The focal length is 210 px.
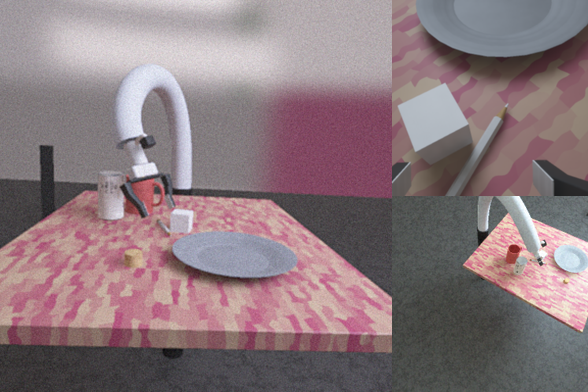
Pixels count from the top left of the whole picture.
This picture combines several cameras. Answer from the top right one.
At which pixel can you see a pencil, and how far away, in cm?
[476, 157], 18.5 cm

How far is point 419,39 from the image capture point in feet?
0.89

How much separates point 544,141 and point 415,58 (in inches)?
7.04

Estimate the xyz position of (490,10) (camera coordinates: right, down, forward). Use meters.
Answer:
(-0.001, -0.122, 0.290)

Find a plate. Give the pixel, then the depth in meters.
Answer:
[504,19], 0.281 meters

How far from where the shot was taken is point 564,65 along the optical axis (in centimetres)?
24.6

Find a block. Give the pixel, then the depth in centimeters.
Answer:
(435, 124), 16.2 centimeters

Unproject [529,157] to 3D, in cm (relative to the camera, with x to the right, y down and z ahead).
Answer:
(3.5, 5.4, 19.5)

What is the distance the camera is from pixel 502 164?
19.2cm

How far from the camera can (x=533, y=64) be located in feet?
0.81

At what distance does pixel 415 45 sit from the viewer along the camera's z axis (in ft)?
0.87

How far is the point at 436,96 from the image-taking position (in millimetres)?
175

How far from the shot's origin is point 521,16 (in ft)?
0.93

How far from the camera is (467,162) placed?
0.18 metres
